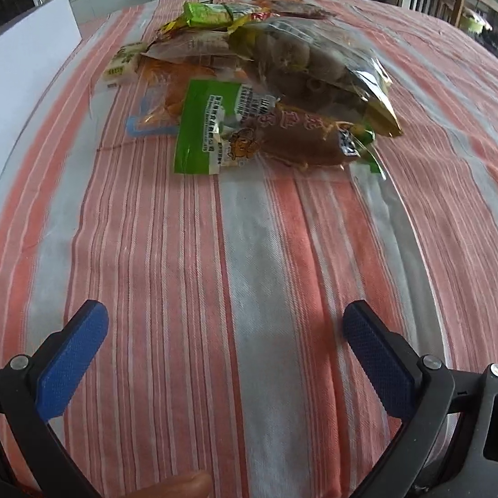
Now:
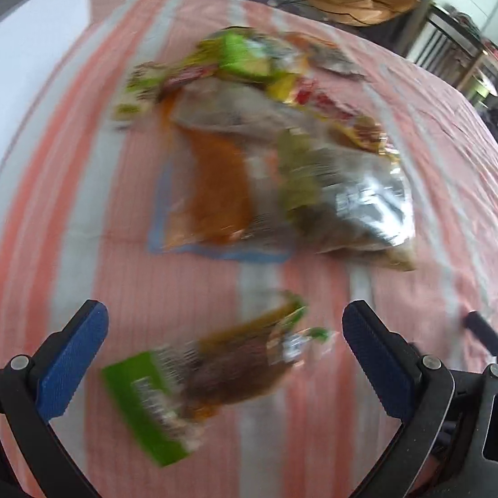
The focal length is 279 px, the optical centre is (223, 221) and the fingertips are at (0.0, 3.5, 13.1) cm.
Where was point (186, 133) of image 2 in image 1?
[160, 67]
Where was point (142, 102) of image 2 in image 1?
[126, 63]
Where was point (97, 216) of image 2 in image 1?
[92, 141]
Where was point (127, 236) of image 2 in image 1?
[116, 144]
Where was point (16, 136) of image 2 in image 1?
[27, 122]
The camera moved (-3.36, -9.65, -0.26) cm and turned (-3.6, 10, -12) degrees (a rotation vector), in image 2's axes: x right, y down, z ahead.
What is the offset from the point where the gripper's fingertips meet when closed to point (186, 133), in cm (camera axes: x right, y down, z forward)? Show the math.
In image 1: (160, 67)
Lens distortion: too large to triangulate
Depth by eye ≈ 19.9 cm
Right of the camera ≈ -2.8 cm
Down from the camera ≈ -6.6 cm
From the fingertips = (right, down, depth) - fingertips = (-2.8, -6.6, 19.9) - (0.0, 3.5, 13.1) = (-2.8, -10.1, 6.8) cm
Would the fingertips close on that exact spot? no
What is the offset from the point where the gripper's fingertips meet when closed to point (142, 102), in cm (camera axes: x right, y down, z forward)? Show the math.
In image 1: (126, 63)
Lens distortion: too large to triangulate
Depth by eye ≈ 21.0 cm
Right of the camera ≈ -6.8 cm
Down from the camera ≈ -9.9 cm
From the fingertips = (right, down, depth) - fingertips = (-6.8, -9.9, 21.0) - (0.0, 3.5, 13.1) = (-6.8, -13.4, 7.9) cm
Would the fingertips close on that exact spot? no
